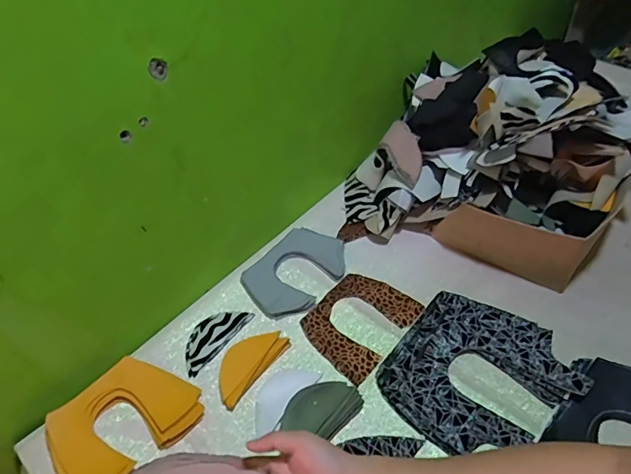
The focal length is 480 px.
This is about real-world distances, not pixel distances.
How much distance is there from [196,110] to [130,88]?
0.094 metres

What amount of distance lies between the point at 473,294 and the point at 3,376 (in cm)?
59.5

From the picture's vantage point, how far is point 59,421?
0.575 m

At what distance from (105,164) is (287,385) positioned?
1.115 feet

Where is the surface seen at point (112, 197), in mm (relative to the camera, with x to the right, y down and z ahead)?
(-224, -44, 526)

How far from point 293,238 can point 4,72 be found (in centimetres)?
44.0

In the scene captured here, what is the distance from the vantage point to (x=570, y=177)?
2.264 ft

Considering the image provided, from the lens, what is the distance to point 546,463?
352 mm

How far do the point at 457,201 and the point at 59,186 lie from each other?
508mm

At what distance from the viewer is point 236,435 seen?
0.566 metres

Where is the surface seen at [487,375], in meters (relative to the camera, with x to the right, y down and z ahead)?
(0.211, 0.170, 0.587)

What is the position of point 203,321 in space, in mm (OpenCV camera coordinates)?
(-157, 119, 669)

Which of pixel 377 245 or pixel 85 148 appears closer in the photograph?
pixel 85 148

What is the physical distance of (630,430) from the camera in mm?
526

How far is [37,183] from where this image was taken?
462mm

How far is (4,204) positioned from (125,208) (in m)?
0.122

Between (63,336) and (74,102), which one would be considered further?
(63,336)

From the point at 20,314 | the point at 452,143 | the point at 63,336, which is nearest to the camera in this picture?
the point at 20,314

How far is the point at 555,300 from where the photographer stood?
64.6 cm

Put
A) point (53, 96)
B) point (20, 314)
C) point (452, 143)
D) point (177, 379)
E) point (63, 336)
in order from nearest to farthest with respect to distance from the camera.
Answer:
point (53, 96) < point (20, 314) < point (63, 336) < point (177, 379) < point (452, 143)

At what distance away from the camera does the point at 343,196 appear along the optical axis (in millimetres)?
813

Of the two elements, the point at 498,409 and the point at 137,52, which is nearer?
the point at 137,52

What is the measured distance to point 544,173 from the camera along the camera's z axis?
2.341 ft
